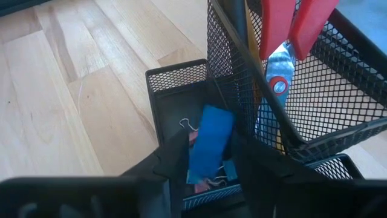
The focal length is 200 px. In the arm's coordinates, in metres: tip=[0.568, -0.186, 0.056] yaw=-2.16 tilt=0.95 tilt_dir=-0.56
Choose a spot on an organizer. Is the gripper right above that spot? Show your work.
Organizer: at (175, 77)
Going straight down, the gripper lands at: (208, 173)
Offset right in the picture ≈ -0.028 m
Offset up in the picture ≈ 0.078 m
Picture right, in the arm's axes = (cos(yaw), sin(yaw)) = (cos(-2.16), sin(-2.16)) = (-0.556, -0.831)
Picture up, in the arm's axes = (-sin(yaw), cos(yaw)) = (0.831, -0.556)
Move = offset right × picture right + offset up × picture up = -0.028 × (-0.556, -0.831) + 0.078 × (0.831, -0.556) = (0.080, -0.020) m
Target = tip + move = (0.568, -0.186) + (0.080, -0.020) = (0.648, -0.206) m
Length of the move = √(0.080² + (-0.020)²) = 0.082 m
Lined up (within 0.02 m)? 0.082 ≥ 0.02, so no
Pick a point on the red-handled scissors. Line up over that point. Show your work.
Red-handled scissors: at (273, 30)
Going straight down, the gripper lands at: (208, 173)
Offset right in the picture ≈ 0.032 m
Offset up in the picture ≈ 0.042 m
Picture right, in the arm's axes = (cos(yaw), sin(yaw)) = (cos(-2.16), sin(-2.16)) = (-0.556, -0.831)
Picture up, in the arm's axes = (-sin(yaw), cos(yaw)) = (0.831, -0.556)
Move = offset right × picture right + offset up × picture up = 0.032 × (-0.556, -0.831) + 0.042 × (0.831, -0.556) = (0.017, -0.050) m
Target = tip + move = (0.568, -0.186) + (0.017, -0.050) = (0.585, -0.236) m
Length of the move = √(0.017² + (-0.050)²) = 0.053 m
Lined up before the move (within 0.02 m)? 0.053 ≥ 0.02, so no
